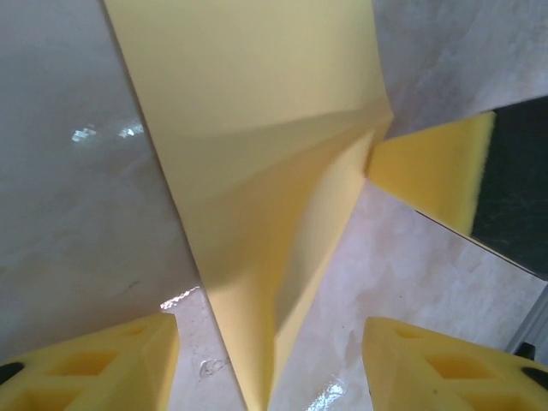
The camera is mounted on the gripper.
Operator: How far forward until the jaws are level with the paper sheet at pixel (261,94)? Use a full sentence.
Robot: The approach depth from the fingertips to the paper sheet at pixel (261,94) is about 3.9 cm.
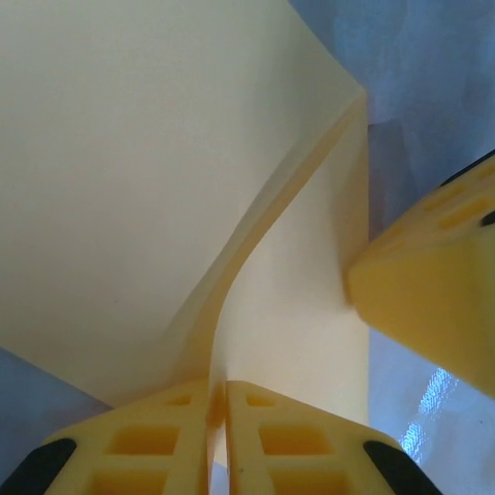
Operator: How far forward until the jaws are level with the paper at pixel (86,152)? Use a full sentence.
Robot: The approach depth from the fingertips to the paper at pixel (86,152) is about 0.9 cm.
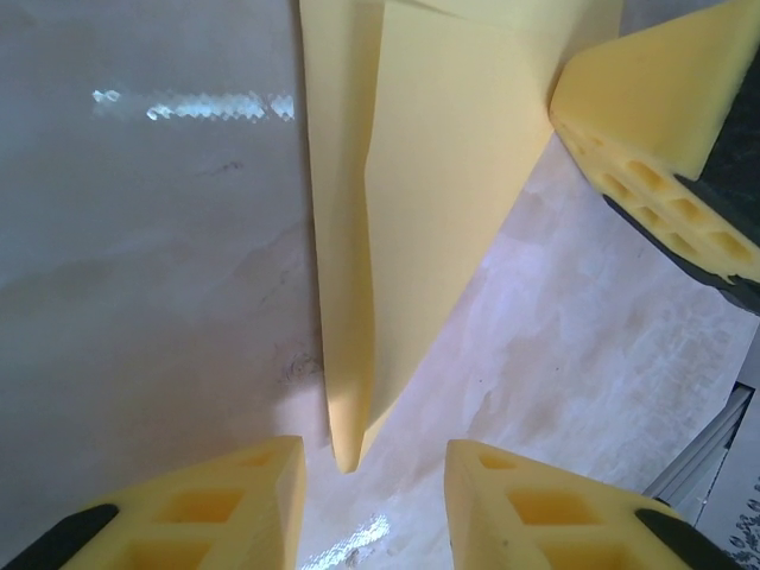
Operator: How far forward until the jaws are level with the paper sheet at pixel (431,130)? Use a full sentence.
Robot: The approach depth from the fingertips to the paper sheet at pixel (431,130) is about 3.0 cm.
